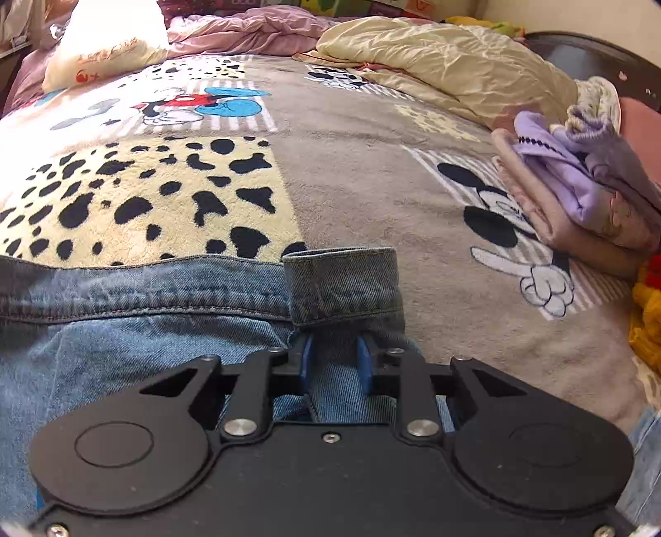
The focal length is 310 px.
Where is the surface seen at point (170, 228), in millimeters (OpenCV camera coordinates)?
(-110, -25, 189)

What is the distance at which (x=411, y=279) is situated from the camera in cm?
20.6

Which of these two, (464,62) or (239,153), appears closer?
(239,153)

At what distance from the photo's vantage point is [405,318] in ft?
0.595

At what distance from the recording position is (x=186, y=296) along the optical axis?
0.466 feet

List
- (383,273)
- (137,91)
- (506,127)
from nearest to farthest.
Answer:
(383,273) → (137,91) → (506,127)

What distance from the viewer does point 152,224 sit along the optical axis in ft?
0.617

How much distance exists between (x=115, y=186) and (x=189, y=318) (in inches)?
6.57

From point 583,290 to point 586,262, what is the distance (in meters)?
0.065

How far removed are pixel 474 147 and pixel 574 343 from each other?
14.85 inches

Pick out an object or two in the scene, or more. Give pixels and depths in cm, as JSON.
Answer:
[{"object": "cartoon-print blanket", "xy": [351, 165], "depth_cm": 30.7}, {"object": "cream quilt", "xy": [454, 66], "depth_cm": 58.4}]

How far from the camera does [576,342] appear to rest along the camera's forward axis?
0.638 ft

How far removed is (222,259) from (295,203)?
0.092m

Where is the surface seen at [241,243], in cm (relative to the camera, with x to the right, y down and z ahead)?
(-5.8, -1.4, 19.4)

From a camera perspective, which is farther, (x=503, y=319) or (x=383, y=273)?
(x=503, y=319)

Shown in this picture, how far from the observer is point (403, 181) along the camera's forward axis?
11.98 inches

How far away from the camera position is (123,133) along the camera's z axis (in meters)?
0.285

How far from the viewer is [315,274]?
14.3 cm
